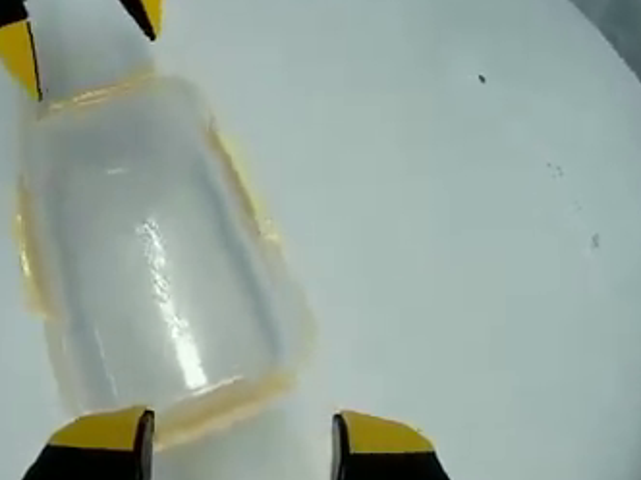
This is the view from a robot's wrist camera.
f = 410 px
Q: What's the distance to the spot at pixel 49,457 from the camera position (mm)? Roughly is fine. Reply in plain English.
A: In this image, the depth of the spot at pixel 49,457 is roughly 68 millimetres.
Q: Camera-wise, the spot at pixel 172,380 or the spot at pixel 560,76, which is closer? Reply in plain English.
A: Between the spot at pixel 172,380 and the spot at pixel 560,76, the one that comes first in depth is the spot at pixel 172,380.
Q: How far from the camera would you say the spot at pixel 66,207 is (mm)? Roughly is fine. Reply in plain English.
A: The camera depth at the spot at pixel 66,207 is 230 millimetres.
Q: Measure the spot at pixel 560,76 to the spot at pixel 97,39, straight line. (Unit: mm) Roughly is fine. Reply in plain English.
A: Straight-line distance, the spot at pixel 560,76 to the spot at pixel 97,39: 594 millimetres.
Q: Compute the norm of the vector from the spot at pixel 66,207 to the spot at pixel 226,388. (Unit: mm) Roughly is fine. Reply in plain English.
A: The direct distance between the spot at pixel 66,207 and the spot at pixel 226,388 works out to 157 millimetres.
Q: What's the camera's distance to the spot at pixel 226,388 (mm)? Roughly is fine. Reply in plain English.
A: Looking through the camera, the spot at pixel 226,388 is about 216 millimetres away.
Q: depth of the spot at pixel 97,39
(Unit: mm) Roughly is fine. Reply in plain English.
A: In camera coordinates, the spot at pixel 97,39 has a depth of 296 millimetres.
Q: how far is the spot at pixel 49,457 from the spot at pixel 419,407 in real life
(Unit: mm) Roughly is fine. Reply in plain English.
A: The distance from the spot at pixel 419,407 to the spot at pixel 49,457 is 222 millimetres.
